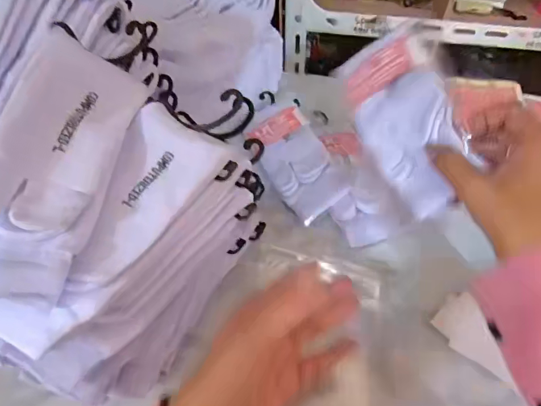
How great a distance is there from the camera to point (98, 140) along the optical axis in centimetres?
30.0

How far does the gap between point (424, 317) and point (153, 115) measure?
0.987ft

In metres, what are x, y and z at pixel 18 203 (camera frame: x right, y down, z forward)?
(-0.159, 0.001, 0.271)

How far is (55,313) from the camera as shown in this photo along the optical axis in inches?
10.38

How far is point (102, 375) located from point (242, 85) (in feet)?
1.218

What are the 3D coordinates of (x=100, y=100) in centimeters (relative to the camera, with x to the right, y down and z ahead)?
(-12.2, -7.4, 30.6)

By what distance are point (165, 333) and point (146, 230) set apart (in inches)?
3.69

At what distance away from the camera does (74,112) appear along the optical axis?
0.295 meters

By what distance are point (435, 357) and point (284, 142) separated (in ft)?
0.921

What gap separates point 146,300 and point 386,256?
245mm

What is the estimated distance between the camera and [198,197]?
303 mm

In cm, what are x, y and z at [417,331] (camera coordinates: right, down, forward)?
(13.8, 12.0, 37.7)

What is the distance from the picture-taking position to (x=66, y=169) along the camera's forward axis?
28.9 cm

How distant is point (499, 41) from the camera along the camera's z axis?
0.624m

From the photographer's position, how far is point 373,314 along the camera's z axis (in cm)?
39.2

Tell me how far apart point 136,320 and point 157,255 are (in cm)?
5.1

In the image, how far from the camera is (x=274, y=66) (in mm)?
593

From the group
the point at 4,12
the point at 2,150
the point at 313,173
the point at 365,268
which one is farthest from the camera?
the point at 313,173

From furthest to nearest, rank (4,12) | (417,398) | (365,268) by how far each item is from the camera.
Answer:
1. (365,268)
2. (417,398)
3. (4,12)

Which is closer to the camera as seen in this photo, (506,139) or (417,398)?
(506,139)

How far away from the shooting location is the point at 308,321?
276 millimetres

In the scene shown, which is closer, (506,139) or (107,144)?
(506,139)

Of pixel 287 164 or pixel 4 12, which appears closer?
pixel 4 12
